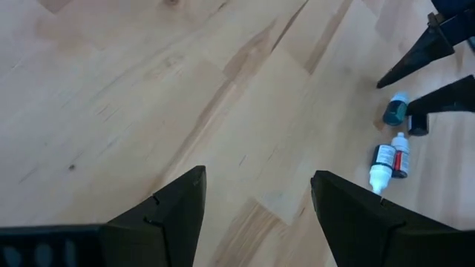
Only counting the approach direction, the small bottle located at (384, 151) is forward of the fingertip plane by 112 millimetres.
The lateral offset of the small bottle located at (384, 151) from the gripper fingertips is 128 millimetres right.
